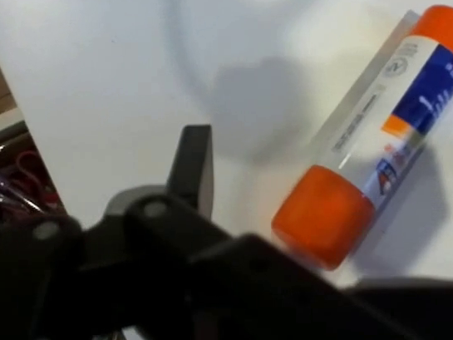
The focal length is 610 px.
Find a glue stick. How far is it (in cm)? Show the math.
Location: (344, 189)
Edge pixels: (351, 111), (414, 156)
Size in pixels = √((414 - 351)² + (156 - 111)²) = 77 px
True size ≈ 2.7 cm
Depth = focal length × true size / size in pixels = 610 × 2.7 / 77 = 21.4 cm
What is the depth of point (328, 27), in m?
0.245
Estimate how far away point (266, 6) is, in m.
0.243
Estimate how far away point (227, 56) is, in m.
0.235
